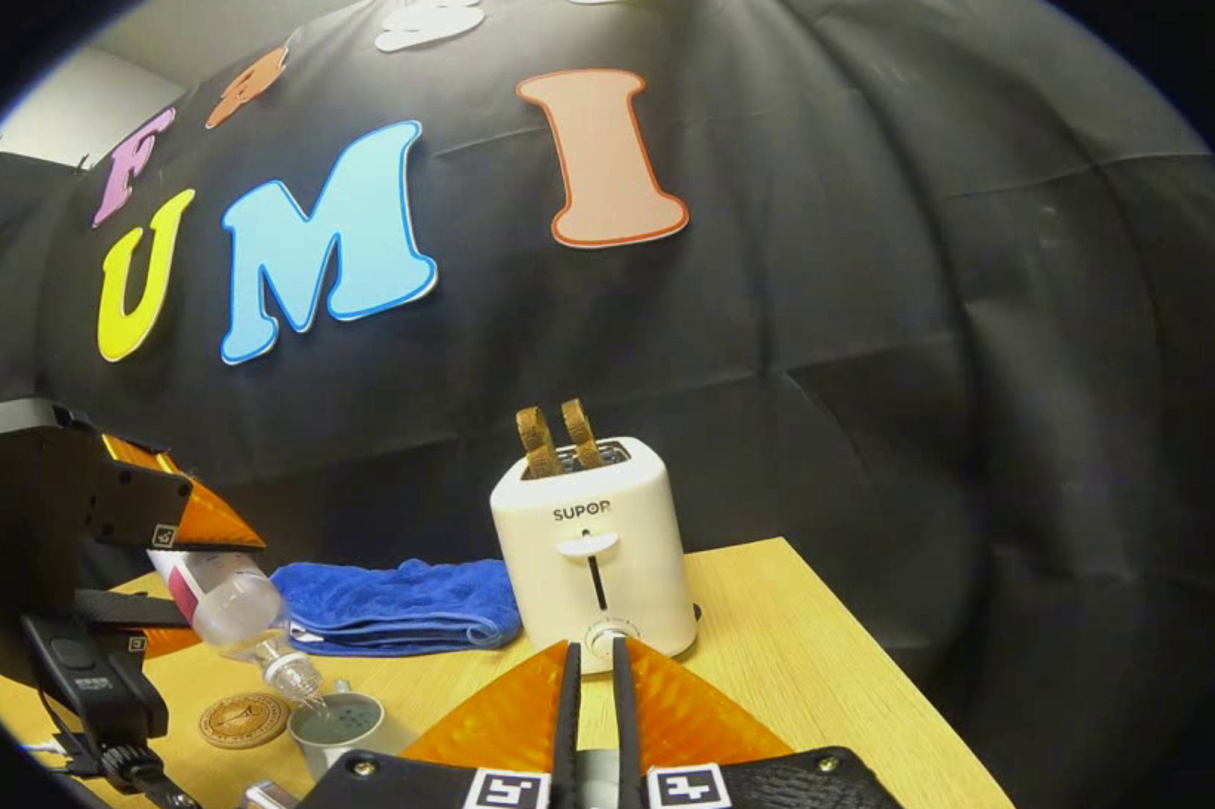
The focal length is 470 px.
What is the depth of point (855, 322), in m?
0.435
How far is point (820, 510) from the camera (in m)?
0.483
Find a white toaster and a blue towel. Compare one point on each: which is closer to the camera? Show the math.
White toaster: pixel (584, 519), depth ~ 28.0 cm
Blue towel: pixel (420, 608), depth ~ 38.9 cm
Comparison: 28.0 < 38.9
Closer: white toaster
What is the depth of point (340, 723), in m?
0.168
